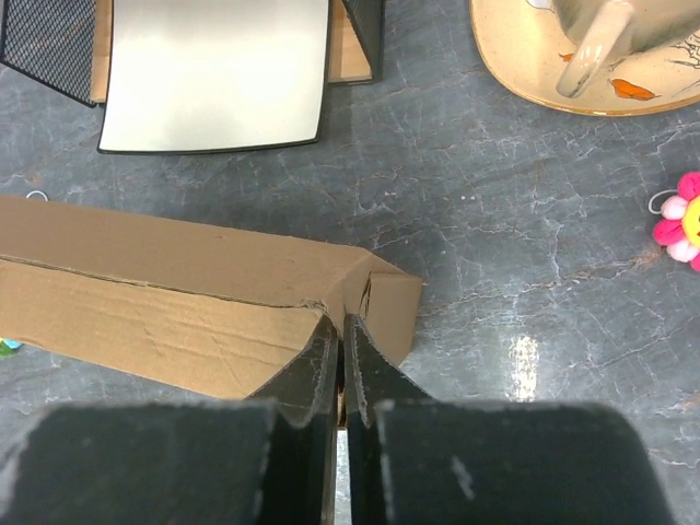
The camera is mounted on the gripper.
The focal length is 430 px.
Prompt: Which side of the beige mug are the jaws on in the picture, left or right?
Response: left

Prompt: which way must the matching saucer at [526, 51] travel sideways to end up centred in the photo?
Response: left

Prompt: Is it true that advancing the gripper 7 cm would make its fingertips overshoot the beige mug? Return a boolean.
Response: False

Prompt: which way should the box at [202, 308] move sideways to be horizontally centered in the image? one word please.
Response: right

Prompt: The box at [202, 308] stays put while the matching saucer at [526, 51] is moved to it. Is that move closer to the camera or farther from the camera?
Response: closer

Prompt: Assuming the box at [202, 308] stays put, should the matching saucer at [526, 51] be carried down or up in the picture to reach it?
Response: down

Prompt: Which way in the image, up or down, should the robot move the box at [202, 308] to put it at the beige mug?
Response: up

